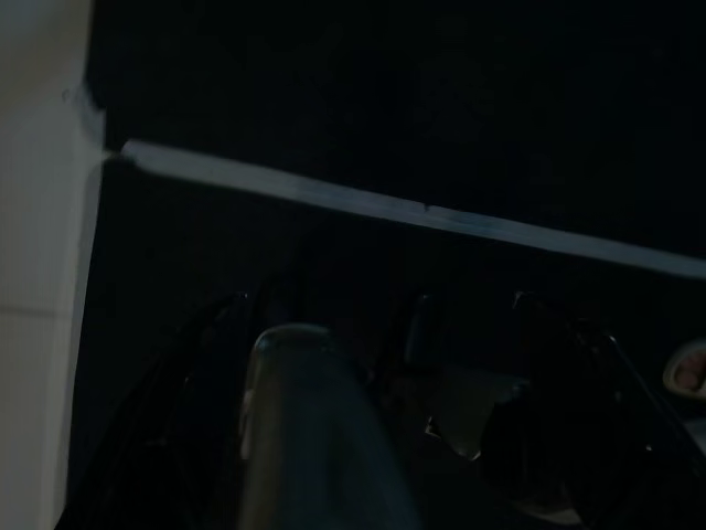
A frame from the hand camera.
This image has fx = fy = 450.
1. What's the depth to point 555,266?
It's about 27.3 inches away.
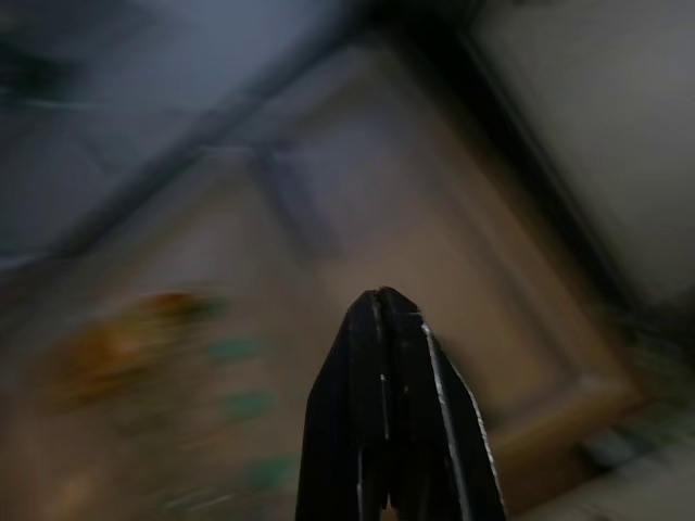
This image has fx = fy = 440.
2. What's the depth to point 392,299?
It's about 3.7 inches away.
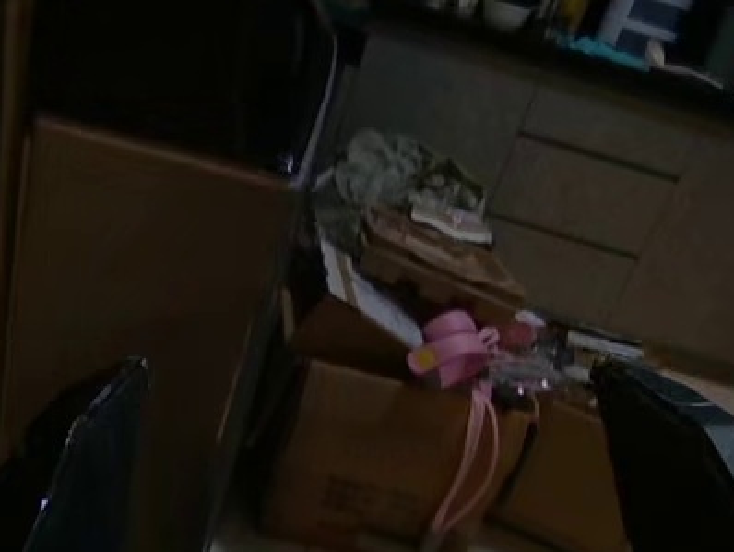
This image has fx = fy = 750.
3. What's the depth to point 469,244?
It's about 57.3 inches away.
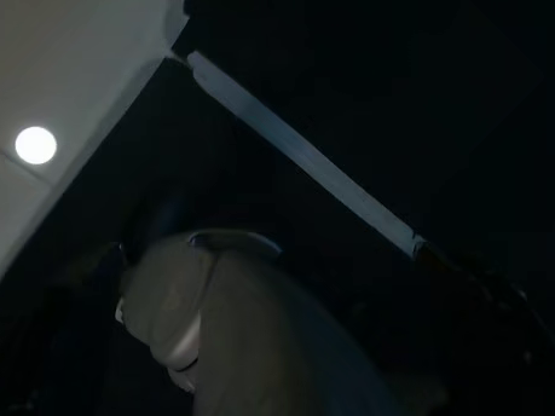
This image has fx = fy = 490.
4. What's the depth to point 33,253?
It's about 24.2 inches away.
